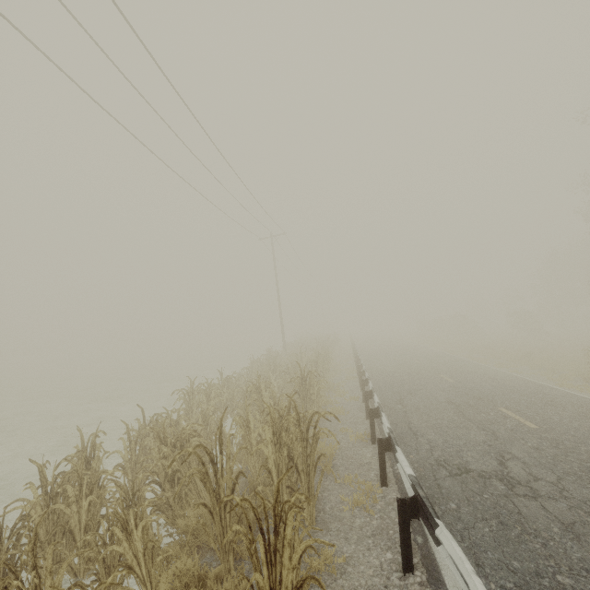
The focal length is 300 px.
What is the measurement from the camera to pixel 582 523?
13.7ft

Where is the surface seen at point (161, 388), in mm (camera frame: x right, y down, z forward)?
(-8968, 6299, 19859)

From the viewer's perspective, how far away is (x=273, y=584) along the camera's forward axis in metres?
2.61

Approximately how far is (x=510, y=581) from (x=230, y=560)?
336 cm

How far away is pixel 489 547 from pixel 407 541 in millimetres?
1145

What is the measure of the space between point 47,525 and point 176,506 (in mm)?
1796

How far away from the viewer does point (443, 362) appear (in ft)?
62.6

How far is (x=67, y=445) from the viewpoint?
10.5 metres

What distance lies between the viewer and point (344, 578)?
3791 mm

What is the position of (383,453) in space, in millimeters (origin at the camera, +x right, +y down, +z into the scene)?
(1736, 3117, 5816)

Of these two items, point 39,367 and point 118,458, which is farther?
point 39,367

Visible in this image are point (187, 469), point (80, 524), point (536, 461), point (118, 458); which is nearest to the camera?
point (80, 524)

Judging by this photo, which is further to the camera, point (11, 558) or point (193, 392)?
point (193, 392)

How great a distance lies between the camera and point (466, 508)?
4.71 meters

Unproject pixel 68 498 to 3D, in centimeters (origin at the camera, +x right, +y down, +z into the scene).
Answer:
(-348, 313, 454)

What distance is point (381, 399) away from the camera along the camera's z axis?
11484 mm

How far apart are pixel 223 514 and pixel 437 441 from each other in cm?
562

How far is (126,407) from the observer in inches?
606

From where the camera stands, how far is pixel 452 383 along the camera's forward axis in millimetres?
13125

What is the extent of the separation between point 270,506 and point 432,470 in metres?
4.06

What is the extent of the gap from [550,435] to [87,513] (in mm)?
9643

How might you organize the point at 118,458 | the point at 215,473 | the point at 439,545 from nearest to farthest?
1. the point at 439,545
2. the point at 215,473
3. the point at 118,458

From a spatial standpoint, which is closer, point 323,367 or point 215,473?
point 215,473
